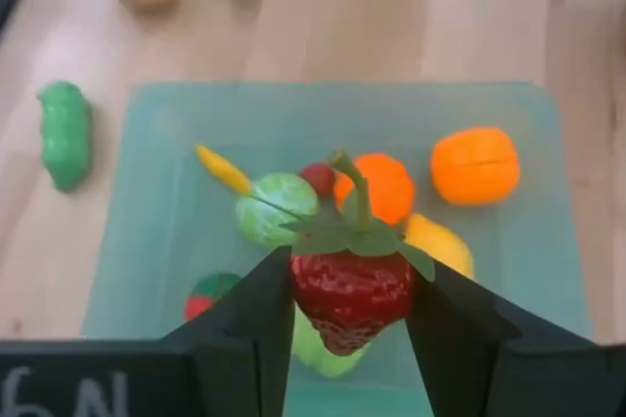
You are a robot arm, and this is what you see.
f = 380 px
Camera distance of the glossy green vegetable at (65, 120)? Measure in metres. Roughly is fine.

0.28 m

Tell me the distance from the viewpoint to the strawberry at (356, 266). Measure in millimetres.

89 mm

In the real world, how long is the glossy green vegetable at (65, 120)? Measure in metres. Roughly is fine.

0.08 m

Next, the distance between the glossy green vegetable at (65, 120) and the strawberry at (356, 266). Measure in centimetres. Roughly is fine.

28 cm

